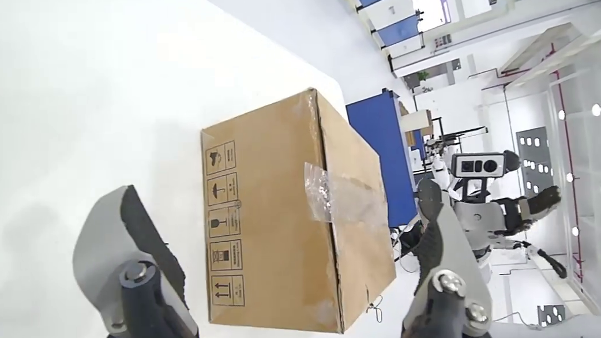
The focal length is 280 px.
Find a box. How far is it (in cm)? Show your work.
Pixel: (298, 231)
Edge pixels: (293, 96), (303, 330)
Apparent size = sqrt((303 - 293)^2 + (330 - 96)^2) = 234 px
Actual size: about 23.8 cm
Depth = focal length * actual size / apparent size = 280 * 23.8 / 234 = 28.5 cm
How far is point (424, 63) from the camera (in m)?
5.64
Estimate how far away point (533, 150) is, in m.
5.94
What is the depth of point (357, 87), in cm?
386.2
